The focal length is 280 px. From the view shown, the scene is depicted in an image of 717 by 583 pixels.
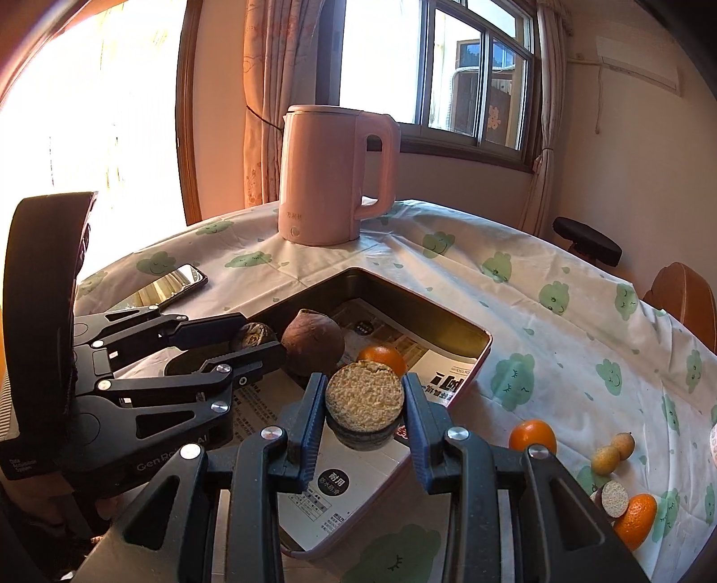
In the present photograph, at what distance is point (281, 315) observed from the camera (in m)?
0.220

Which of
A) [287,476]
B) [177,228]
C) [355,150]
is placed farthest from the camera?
[177,228]

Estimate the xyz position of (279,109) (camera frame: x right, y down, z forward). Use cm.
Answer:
(-28.0, -68.3, 73.2)

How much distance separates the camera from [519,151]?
5.381 feet

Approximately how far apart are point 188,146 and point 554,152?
247.4cm

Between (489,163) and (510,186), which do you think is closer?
(489,163)

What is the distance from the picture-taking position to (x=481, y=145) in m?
1.441

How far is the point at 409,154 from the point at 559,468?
4.657ft

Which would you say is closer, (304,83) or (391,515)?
(391,515)

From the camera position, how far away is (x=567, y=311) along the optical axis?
0.955 ft

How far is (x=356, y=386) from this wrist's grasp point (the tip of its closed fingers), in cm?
2.2

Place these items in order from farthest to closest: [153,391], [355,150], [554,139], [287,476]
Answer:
[554,139], [355,150], [153,391], [287,476]

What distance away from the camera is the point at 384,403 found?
10.3cm

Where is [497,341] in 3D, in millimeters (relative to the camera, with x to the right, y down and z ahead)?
(137, 32, 253)

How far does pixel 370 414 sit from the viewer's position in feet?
0.328

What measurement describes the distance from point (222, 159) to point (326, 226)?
0.750m

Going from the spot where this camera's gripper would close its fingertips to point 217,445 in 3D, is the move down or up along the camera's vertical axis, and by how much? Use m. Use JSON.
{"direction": "down", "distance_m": 0.019}

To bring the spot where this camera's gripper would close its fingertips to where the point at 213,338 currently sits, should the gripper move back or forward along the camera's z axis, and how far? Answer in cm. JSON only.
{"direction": "forward", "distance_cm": 3.3}

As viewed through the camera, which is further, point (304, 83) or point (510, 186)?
point (510, 186)

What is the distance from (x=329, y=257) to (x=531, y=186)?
7.194 feet

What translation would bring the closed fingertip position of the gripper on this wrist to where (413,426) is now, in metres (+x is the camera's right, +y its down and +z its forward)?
(0.017, 0.005, -0.040)

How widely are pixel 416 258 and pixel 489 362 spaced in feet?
0.618

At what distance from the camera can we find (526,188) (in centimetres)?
178.5

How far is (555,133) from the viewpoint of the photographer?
1422mm

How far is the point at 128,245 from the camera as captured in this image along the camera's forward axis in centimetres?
78.6

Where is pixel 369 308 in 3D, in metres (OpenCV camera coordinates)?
(0.008, 0.000, 0.278)

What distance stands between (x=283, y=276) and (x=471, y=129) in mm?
1768
